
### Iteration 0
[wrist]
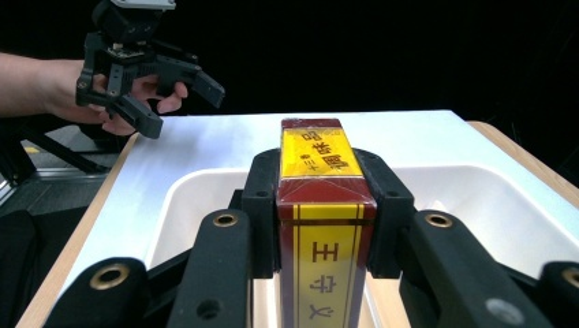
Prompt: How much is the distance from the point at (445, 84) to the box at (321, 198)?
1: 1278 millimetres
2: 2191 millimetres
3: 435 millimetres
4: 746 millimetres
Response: 1

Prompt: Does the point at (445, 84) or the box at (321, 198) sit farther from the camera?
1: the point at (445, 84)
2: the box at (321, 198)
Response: 1

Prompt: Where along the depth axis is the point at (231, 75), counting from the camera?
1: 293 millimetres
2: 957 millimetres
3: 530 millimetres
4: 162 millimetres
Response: 2


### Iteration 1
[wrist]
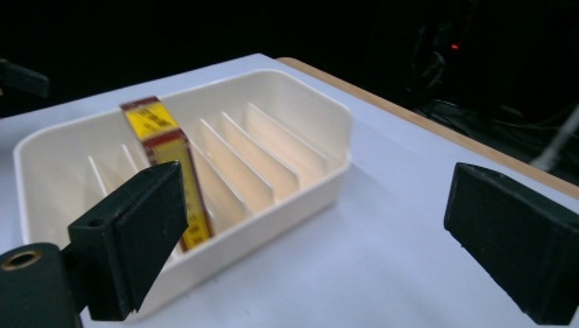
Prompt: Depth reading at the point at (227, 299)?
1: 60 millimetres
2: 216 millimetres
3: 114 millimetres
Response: 2

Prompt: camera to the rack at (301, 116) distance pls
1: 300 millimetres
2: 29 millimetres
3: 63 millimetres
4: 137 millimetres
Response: 1

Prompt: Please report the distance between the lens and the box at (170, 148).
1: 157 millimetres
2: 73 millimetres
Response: 1

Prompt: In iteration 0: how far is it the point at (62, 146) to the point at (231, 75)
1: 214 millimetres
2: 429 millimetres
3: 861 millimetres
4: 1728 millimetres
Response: 3

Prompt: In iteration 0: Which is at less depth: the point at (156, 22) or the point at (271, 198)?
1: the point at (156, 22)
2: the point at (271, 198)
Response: 2

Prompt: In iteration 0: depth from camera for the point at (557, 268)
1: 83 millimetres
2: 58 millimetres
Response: 2

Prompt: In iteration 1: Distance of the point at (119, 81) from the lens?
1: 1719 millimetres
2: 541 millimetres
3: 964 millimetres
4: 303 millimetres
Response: 3

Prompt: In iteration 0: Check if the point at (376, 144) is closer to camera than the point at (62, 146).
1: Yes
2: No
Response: 1

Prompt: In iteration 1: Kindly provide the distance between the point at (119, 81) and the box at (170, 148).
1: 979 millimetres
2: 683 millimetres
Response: 1

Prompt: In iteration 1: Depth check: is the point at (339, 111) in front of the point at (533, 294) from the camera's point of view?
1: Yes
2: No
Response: 2

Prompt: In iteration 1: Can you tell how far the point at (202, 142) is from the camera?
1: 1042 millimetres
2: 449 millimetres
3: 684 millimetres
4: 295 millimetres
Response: 4

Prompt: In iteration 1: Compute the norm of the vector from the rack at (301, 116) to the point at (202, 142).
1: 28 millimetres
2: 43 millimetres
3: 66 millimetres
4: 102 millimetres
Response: 4

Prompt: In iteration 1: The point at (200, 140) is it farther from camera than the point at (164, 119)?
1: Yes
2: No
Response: 1

